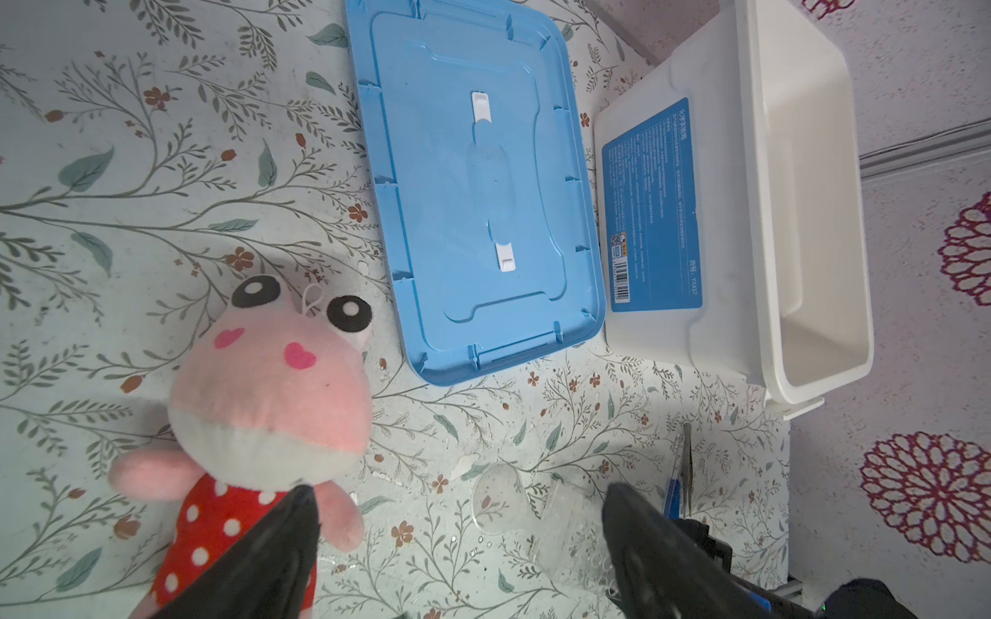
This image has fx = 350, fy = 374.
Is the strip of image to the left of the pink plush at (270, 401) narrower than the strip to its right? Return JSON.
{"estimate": "yes"}
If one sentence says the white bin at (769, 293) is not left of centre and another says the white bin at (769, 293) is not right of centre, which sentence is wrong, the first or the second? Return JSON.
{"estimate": "the second"}
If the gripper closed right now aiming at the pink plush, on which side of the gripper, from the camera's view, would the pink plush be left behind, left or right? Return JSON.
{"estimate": "left"}
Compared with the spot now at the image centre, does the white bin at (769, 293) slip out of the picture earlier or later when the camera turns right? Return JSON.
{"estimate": "later"}
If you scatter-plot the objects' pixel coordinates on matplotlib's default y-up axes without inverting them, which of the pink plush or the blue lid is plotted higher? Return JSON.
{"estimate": "the pink plush"}
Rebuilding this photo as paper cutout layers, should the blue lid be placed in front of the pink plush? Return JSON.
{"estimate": "no"}
